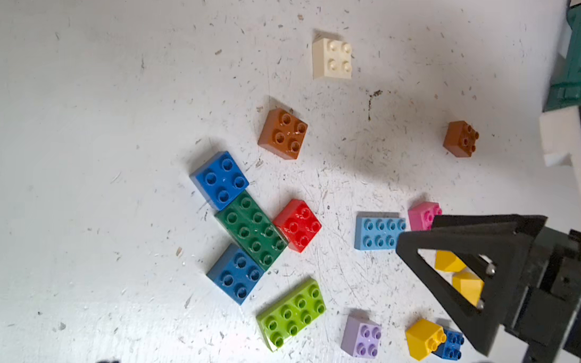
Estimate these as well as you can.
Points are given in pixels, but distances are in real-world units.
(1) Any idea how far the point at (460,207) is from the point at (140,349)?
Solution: 38.7cm.
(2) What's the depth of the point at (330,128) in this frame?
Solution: 34.5cm.
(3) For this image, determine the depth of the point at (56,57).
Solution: 23.3cm.
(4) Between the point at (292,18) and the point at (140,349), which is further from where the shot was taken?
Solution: The point at (292,18).
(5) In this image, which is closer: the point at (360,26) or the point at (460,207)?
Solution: The point at (360,26).
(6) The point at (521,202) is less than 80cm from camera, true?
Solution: Yes.
